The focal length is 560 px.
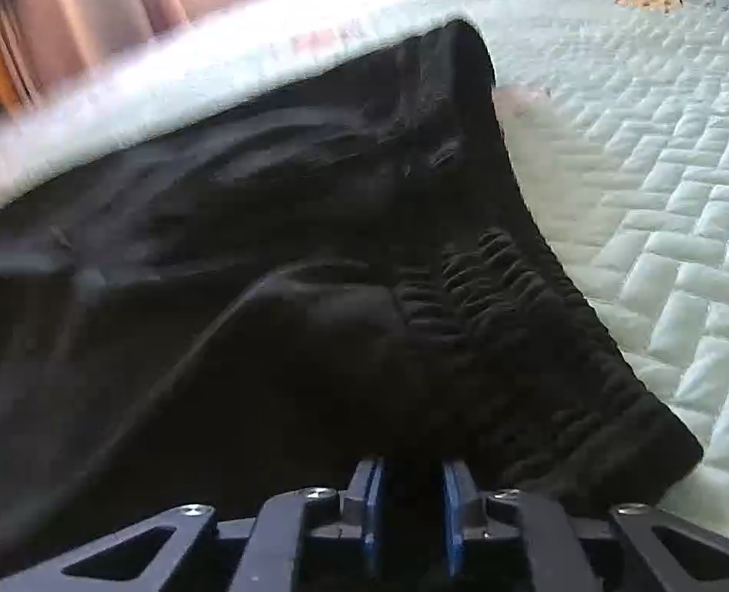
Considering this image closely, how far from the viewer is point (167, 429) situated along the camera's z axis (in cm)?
15.3

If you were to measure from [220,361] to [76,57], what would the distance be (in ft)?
8.154

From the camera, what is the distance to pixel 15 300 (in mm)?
265

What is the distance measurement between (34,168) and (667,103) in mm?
725

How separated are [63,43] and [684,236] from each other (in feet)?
8.414

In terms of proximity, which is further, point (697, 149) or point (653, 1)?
point (653, 1)

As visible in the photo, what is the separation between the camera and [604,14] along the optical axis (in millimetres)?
442

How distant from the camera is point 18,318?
0.259 m

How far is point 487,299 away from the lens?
16.1 centimetres

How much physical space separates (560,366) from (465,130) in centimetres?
14.9

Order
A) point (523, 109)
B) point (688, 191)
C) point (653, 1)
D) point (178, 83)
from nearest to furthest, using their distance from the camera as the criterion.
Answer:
point (688, 191) → point (523, 109) → point (653, 1) → point (178, 83)

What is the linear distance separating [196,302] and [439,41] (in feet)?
0.745

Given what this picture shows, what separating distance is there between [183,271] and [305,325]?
93 millimetres

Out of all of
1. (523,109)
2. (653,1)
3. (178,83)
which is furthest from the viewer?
(178,83)

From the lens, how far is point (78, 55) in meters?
2.060

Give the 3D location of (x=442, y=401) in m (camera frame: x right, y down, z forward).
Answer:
(0.019, 0.026, 0.137)

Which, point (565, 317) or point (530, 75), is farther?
point (530, 75)

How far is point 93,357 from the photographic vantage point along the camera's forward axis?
0.219m

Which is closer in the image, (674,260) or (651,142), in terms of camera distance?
(674,260)

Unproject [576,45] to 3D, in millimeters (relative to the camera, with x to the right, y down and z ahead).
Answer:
(157, -194, 381)

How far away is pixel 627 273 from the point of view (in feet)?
0.588

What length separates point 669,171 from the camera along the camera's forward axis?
0.220m

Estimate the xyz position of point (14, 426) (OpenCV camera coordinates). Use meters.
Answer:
(-0.156, 0.054, 0.211)
